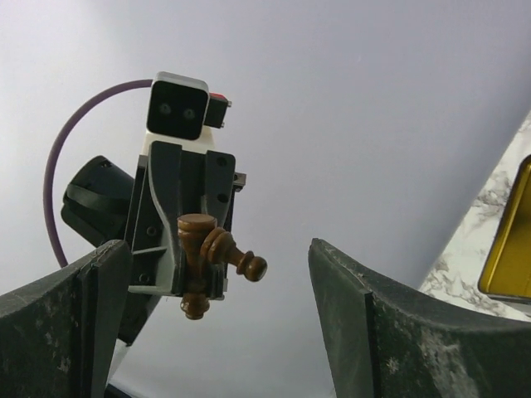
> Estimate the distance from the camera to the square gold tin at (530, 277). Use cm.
38.5
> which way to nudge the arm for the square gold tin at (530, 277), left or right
right
